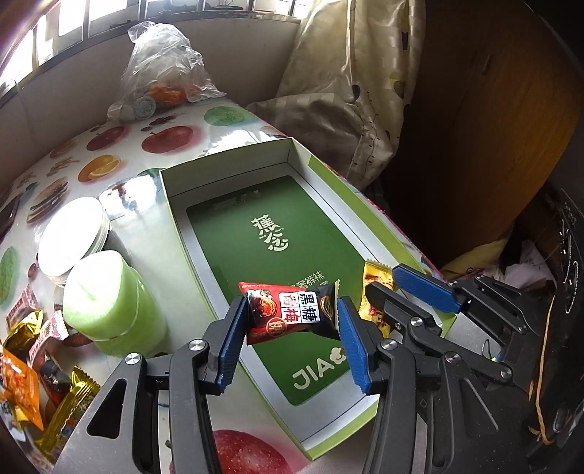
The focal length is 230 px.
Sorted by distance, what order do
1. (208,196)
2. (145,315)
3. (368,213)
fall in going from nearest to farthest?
(145,315), (368,213), (208,196)

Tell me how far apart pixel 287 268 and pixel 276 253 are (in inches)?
0.63

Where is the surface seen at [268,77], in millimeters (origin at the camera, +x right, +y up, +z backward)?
(-65, 495, -528)

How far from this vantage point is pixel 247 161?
22.5cm

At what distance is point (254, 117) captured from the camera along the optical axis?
33.7 cm

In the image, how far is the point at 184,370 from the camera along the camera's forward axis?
2.43 inches

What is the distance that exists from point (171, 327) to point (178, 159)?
208 millimetres

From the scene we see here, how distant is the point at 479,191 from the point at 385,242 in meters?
0.72

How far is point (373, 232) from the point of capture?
189 mm

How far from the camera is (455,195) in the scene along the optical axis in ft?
2.12

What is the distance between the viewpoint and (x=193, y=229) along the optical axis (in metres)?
0.18

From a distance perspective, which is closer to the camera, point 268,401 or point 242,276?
point 268,401

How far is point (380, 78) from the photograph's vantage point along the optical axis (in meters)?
0.42

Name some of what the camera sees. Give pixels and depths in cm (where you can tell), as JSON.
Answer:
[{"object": "green jar", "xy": [110, 303], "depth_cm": 7.9}, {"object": "white-lidded jar", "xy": [73, 233]}, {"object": "plastic bag", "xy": [164, 80], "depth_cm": 27.2}, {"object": "open green box", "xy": [270, 233], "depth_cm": 19.5}, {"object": "yellow packet", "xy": [370, 276]}]

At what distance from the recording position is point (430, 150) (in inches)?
25.60

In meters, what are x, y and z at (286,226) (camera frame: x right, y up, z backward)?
(-0.003, 0.017, -0.202)

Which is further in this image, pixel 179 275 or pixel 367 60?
pixel 367 60

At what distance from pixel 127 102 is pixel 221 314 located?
43.1 cm
